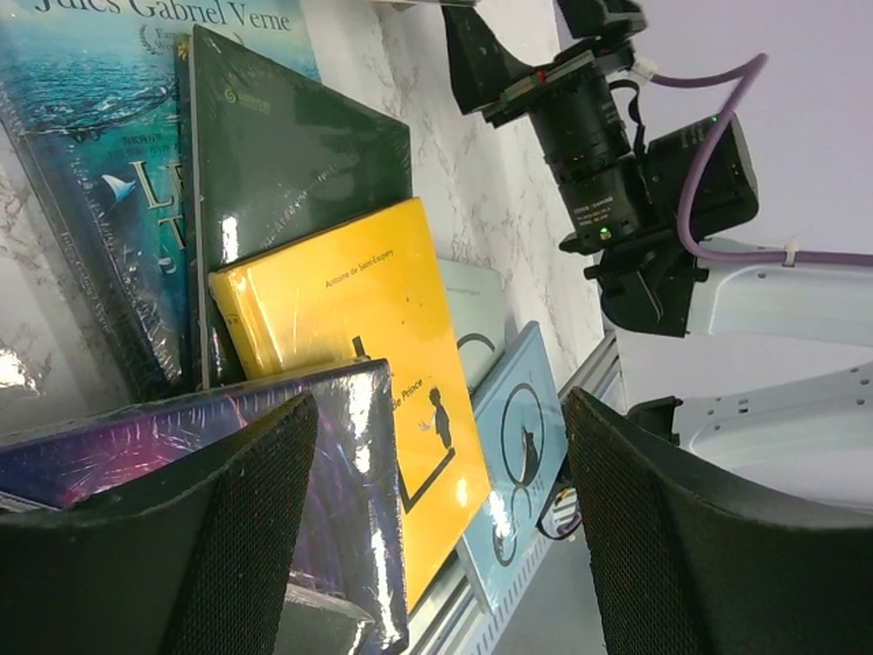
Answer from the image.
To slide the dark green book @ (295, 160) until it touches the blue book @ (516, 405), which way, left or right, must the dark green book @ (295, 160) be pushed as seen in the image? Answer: Right.
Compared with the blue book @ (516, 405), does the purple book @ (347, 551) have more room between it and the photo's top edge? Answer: Yes.
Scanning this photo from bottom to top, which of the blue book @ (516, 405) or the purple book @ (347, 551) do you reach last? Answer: The blue book.
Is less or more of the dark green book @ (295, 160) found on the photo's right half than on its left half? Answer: Less.
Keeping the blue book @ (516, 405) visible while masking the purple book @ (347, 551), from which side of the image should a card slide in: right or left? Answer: Left.
